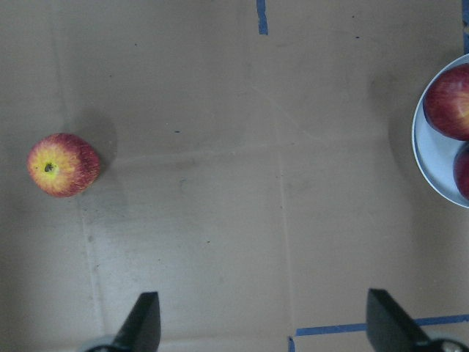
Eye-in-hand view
> If the camera's axes are x forward, y left, z up, what are the coordinates of the apple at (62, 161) relative to the camera, in centimetres?
(35.7, 18.2, 1.6)
